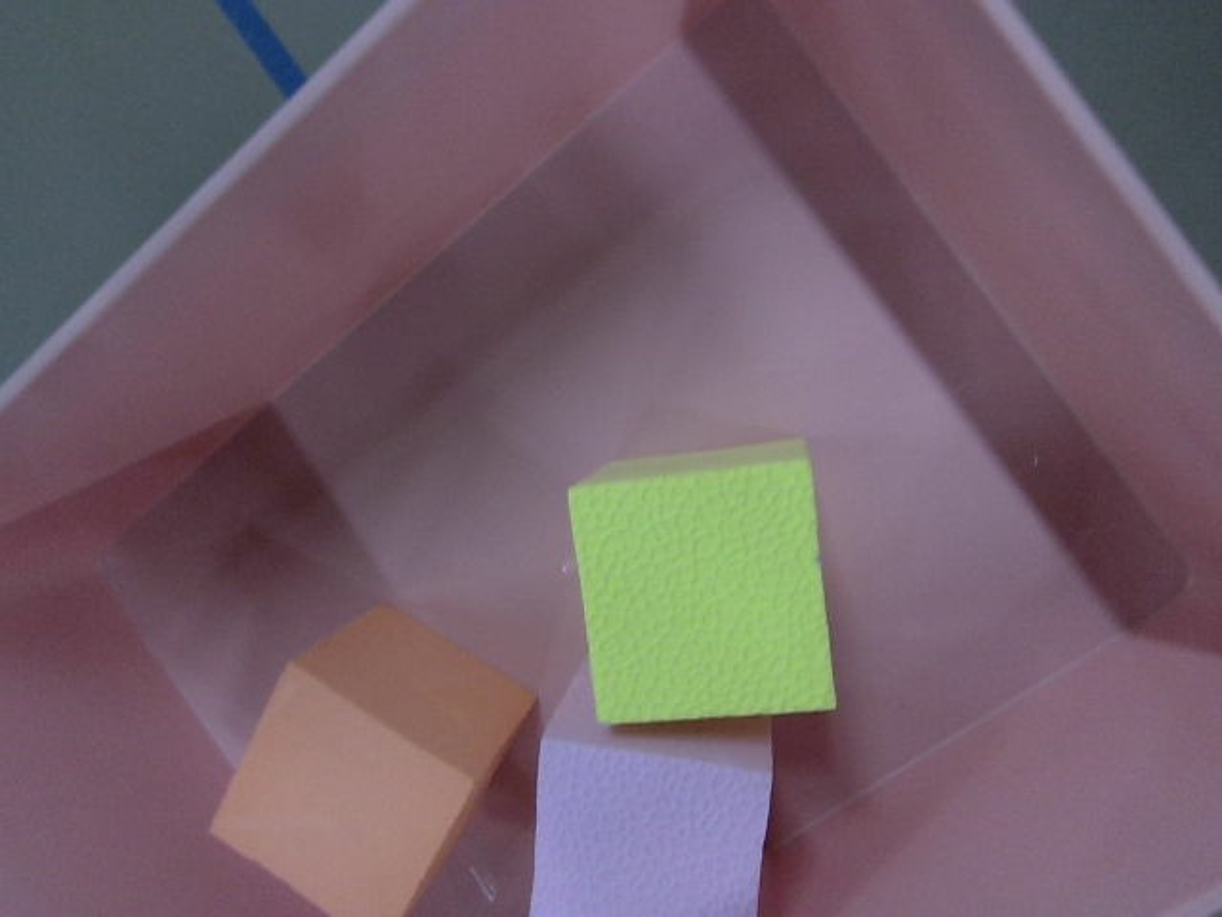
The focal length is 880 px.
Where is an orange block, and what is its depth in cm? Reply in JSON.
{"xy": [384, 734], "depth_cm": 24.1}
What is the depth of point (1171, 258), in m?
0.159
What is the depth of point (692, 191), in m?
0.272
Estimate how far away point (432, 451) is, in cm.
29.6
